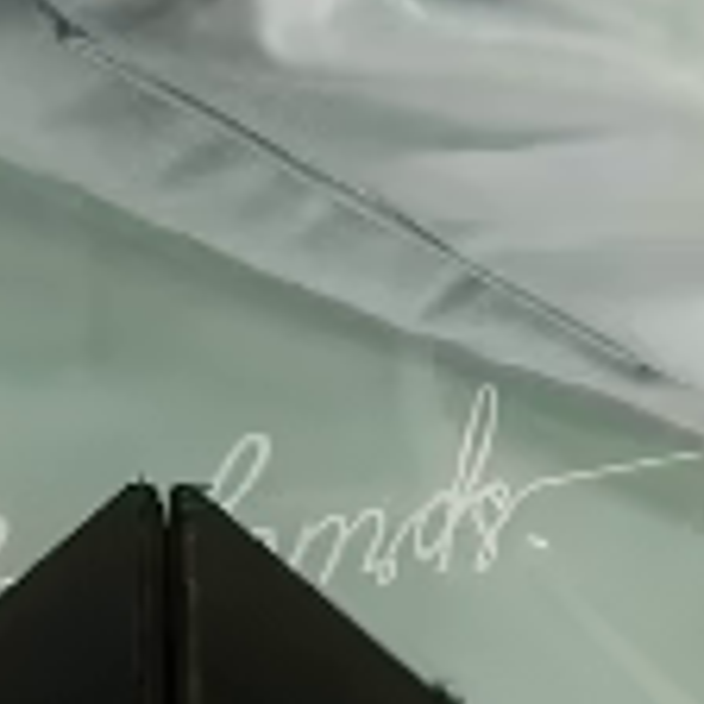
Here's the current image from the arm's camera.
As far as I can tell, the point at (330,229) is 33.9 cm from the camera.
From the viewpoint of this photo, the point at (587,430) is 39.6 cm away.
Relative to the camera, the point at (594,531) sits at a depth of 40.0 cm.
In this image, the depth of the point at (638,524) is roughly 40.8 cm.
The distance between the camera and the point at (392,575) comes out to 36.6 cm.
